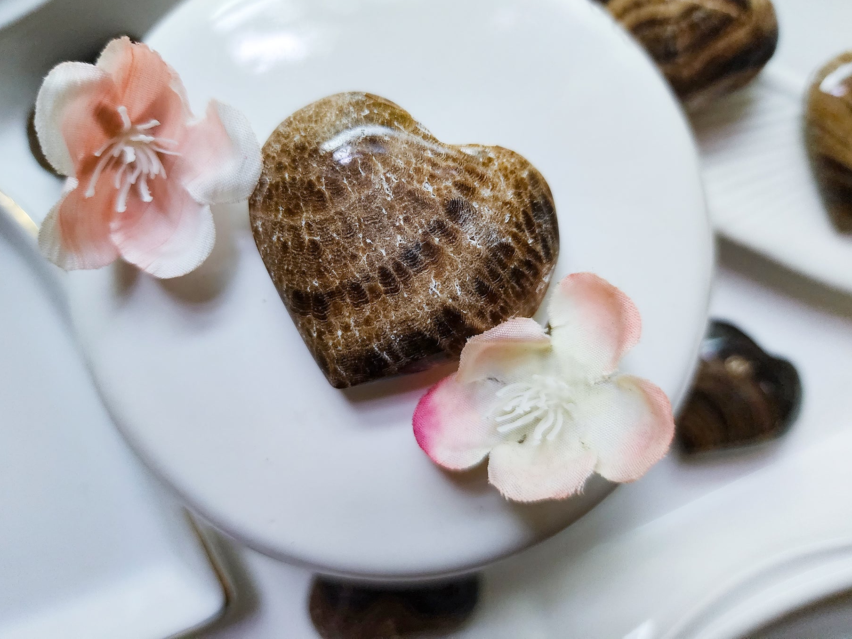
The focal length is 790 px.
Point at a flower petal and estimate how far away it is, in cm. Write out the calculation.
Position in the image: (71, 113)
Opposite edges: (59, 172), (81, 62)
Size in pixels = sqrt((81 - 59)^2 + (172 - 62)^2) = 112 px
Physical size: about 1.7 cm
Depth = focal length * physical size / size in pixels = 790 * 1.7 / 112 = 12.0 cm
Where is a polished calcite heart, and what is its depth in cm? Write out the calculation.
Position in the image: (397, 236)
Opposite edges: (258, 188), (546, 287)
Size in pixels = sqrt((546 - 258)^2 + (287 - 188)^2) = 305 px
Physical size: about 5.0 cm
Depth = focal length * physical size / size in pixels = 790 * 5.0 / 305 = 13.0 cm
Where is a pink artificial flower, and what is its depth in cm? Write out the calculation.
Position in the image: (549, 400)
Opposite edges: (421, 447), (643, 379)
Size in pixels = sqrt((643 - 421)^2 + (447 - 379)^2) = 232 px
Physical size: about 3.6 cm
Depth = focal length * physical size / size in pixels = 790 * 3.6 / 232 = 12.3 cm
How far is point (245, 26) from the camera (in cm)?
15.1
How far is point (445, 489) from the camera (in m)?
0.136
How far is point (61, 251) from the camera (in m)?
0.126
